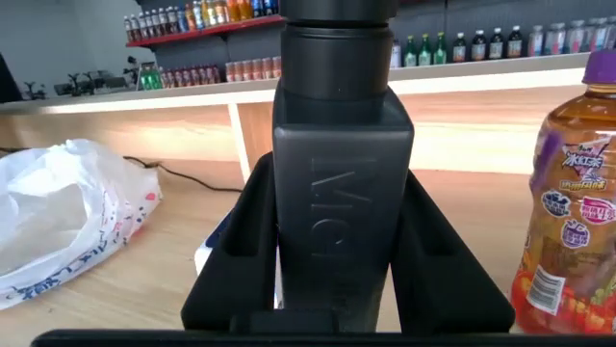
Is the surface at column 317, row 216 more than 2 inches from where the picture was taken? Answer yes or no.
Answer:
Yes
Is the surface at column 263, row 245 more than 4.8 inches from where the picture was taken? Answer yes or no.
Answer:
No
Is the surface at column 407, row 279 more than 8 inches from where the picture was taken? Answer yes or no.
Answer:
No
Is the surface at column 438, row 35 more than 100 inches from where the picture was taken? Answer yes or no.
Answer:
No
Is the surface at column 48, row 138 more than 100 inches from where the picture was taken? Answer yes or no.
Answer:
No
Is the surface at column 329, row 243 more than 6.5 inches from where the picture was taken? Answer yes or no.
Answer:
No
